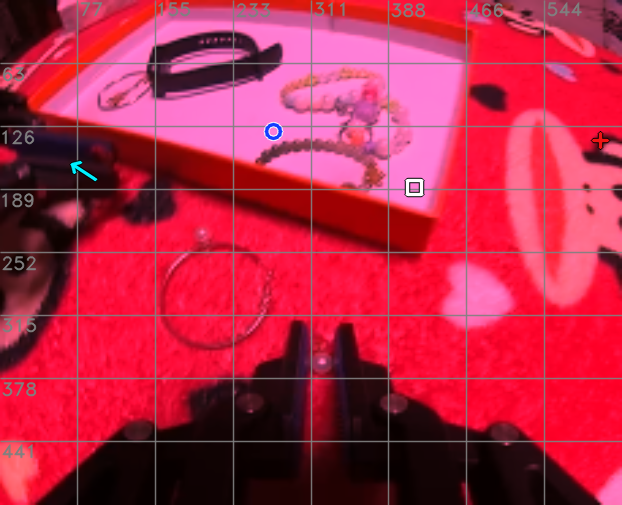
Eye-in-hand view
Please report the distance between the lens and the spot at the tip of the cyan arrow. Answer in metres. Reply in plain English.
Its depth is about 0.13 m.

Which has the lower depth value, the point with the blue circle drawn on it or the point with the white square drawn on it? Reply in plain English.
Looks like the point with the white square drawn on it.

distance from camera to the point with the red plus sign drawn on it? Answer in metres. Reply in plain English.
Maybe 0.18 m.

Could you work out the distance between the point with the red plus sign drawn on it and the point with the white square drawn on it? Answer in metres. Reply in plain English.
Around 0.16 m.

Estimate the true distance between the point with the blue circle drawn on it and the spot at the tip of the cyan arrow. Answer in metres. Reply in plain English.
0.11 m

